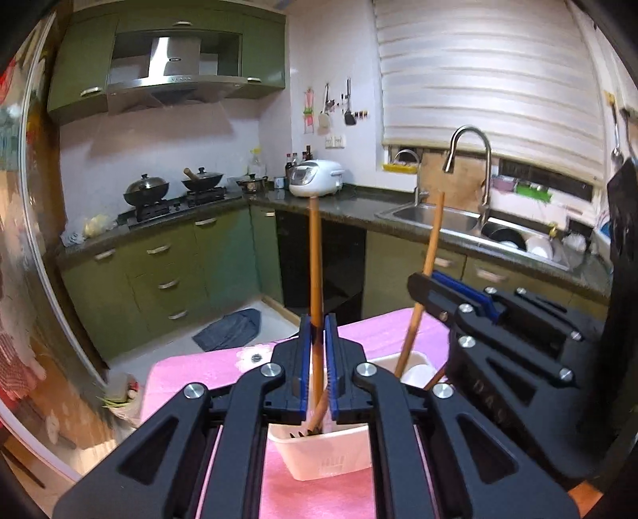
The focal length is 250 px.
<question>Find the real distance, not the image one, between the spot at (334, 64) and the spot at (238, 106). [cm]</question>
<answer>Roughly 91.2 cm.</answer>
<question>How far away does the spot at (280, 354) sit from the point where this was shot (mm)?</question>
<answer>The spot at (280, 354) sits about 92 mm away.</answer>
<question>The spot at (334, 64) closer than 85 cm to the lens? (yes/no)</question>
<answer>no</answer>
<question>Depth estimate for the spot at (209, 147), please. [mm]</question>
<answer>1689 mm.</answer>
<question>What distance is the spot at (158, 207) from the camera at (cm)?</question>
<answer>I'd say 128.5 cm.</answer>
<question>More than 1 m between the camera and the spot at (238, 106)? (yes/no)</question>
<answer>yes</answer>
